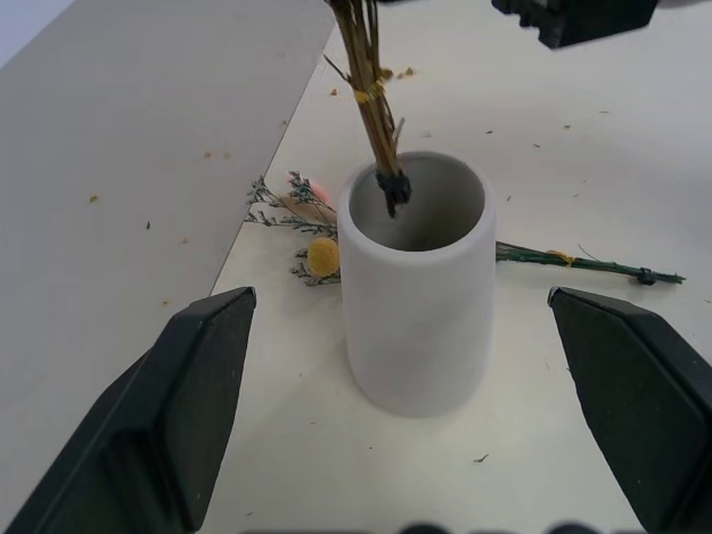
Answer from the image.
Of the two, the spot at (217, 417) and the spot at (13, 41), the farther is the spot at (13, 41).
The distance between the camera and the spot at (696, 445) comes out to 6.0 centimetres.
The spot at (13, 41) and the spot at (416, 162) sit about 66.6 centimetres from each other.
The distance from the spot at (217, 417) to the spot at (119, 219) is 35.3 centimetres.
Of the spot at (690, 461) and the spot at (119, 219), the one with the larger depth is the spot at (119, 219).
